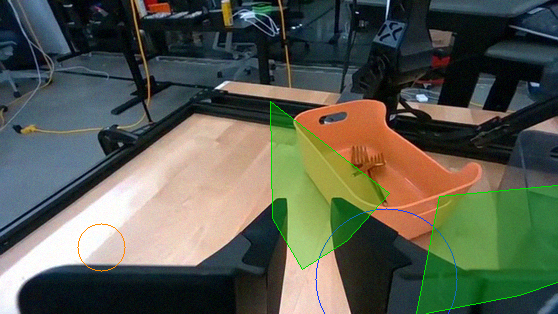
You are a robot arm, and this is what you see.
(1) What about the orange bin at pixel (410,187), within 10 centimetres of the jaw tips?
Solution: no
